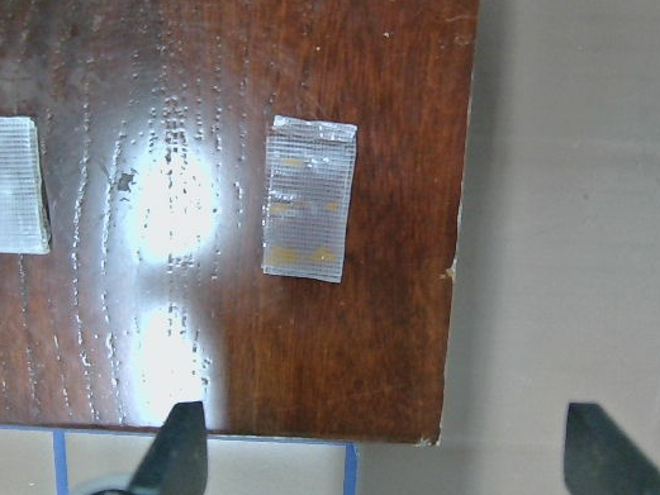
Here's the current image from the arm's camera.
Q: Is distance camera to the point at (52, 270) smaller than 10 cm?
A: no
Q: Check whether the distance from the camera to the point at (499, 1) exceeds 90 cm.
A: no
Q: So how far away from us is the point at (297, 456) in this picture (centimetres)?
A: 48.3 cm
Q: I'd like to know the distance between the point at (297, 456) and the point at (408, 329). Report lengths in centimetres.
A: 28.5 cm
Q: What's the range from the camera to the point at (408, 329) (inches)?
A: 9.4 in
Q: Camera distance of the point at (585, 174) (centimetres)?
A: 41.9 cm
